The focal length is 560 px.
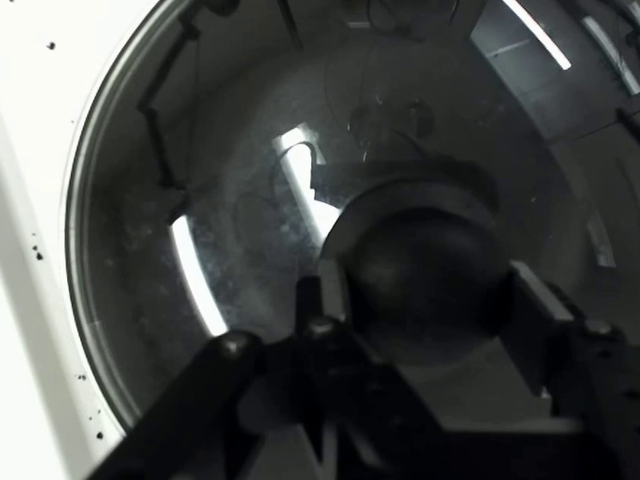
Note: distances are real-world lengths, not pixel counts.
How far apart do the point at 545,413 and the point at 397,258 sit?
0.102 metres

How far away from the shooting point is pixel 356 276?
0.156 m

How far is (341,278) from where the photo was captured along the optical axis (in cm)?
15.2

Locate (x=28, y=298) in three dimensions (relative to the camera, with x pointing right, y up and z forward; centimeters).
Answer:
(-17.0, -3.4, 32.7)

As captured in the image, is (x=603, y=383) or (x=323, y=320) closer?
(x=603, y=383)

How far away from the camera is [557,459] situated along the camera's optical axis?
0.299 ft

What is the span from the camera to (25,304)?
0.325m

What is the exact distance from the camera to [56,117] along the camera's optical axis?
30.7 centimetres

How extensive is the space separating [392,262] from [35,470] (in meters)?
0.327

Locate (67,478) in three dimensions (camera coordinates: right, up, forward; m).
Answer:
(-0.154, -0.145, 0.341)

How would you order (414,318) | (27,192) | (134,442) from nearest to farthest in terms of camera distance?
(134,442), (414,318), (27,192)

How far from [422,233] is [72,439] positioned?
0.956 ft

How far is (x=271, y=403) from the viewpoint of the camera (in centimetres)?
11.6

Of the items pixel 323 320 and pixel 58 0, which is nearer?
pixel 323 320

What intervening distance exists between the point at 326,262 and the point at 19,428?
11.75 inches

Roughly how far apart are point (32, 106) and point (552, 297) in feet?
0.940

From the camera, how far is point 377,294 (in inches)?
5.99

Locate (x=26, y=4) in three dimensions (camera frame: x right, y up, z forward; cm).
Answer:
(-15.6, 12.5, 29.6)

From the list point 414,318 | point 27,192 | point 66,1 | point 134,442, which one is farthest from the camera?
point 27,192

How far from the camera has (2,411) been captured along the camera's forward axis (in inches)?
14.03

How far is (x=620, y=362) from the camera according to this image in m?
0.111

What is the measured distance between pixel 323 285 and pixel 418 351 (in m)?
0.033
